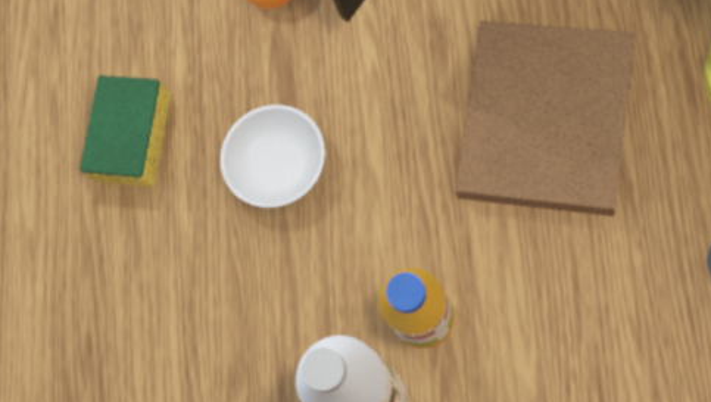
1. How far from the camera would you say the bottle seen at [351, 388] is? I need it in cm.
about 87.4 centimetres
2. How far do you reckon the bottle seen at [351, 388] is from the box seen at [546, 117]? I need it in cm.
about 32.4 centimetres
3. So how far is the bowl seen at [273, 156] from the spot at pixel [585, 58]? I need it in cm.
about 29.4 centimetres
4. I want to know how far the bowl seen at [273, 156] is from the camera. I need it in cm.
about 111.3 centimetres
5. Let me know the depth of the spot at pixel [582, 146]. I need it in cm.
about 104.4 centimetres
